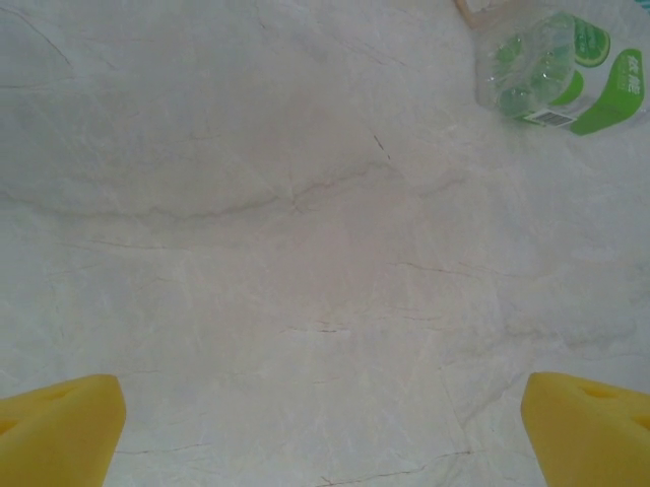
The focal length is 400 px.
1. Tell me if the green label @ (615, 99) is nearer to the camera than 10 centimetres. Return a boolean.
False
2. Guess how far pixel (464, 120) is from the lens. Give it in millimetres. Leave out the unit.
271
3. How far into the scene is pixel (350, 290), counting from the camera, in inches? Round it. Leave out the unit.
9
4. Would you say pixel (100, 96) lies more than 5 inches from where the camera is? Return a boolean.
True
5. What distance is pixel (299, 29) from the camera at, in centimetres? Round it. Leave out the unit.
22
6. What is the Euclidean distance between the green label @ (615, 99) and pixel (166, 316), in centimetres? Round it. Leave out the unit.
30
